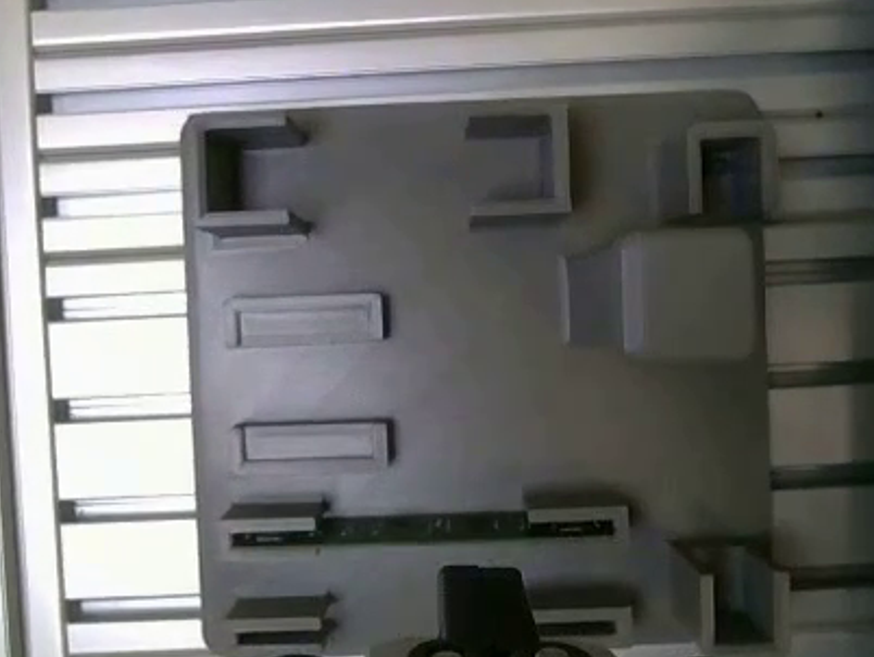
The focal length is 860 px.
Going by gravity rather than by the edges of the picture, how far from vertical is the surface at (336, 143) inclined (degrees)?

87°.

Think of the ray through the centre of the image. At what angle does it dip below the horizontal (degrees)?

89°.

